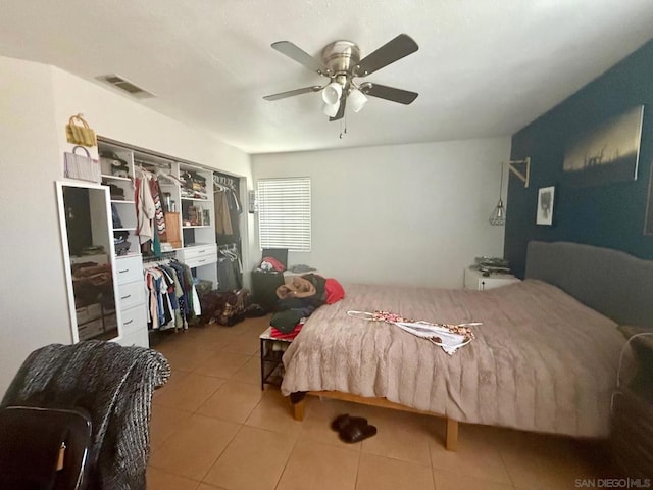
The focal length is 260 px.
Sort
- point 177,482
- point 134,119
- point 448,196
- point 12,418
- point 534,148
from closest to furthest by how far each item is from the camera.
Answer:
point 12,418 < point 177,482 < point 134,119 < point 534,148 < point 448,196

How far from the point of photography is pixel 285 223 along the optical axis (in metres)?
4.32

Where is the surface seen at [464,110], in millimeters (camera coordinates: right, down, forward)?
(1373, -1333, 2562)

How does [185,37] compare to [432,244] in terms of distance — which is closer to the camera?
[185,37]

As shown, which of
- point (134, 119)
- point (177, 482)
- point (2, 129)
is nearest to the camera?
point (177, 482)

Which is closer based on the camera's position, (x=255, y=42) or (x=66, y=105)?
(x=255, y=42)

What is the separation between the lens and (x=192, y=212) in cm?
346

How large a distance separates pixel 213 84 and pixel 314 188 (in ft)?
7.26

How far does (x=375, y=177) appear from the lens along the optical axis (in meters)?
3.82

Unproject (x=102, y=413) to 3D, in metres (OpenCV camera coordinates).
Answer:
(-0.75, 0.57, 0.86)

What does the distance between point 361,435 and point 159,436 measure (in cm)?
131

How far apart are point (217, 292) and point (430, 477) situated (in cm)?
306

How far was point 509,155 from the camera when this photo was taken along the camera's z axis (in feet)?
11.0

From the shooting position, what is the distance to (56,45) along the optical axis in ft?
5.16

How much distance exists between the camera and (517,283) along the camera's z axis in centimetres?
256

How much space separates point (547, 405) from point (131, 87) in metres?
3.53

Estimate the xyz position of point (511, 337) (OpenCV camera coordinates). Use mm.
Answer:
(1197, 597, 1667)

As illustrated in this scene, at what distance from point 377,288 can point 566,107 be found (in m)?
2.42

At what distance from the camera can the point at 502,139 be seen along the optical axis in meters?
3.37

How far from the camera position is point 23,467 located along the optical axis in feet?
2.56

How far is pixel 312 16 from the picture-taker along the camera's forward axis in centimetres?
135

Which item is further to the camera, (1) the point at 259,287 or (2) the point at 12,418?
(1) the point at 259,287

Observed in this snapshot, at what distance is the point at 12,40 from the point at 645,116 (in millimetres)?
3858
